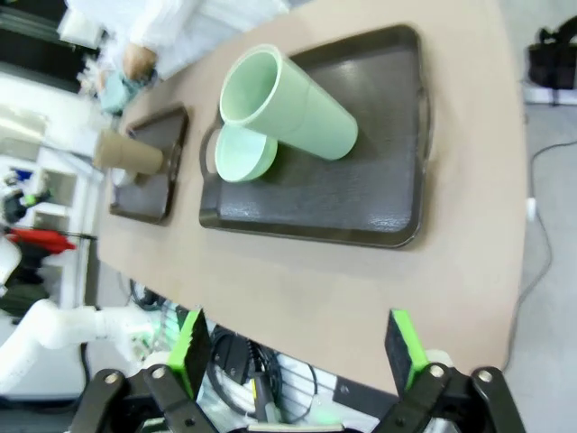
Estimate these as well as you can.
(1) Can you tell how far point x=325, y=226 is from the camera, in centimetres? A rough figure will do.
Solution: 42 cm
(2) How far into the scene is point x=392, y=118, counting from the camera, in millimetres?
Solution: 372 mm
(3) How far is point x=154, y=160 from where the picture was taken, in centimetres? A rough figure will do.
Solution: 71 cm
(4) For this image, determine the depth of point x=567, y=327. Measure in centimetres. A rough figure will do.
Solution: 77 cm
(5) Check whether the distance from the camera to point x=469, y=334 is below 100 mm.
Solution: no
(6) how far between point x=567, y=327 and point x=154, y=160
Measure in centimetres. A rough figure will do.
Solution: 134 cm
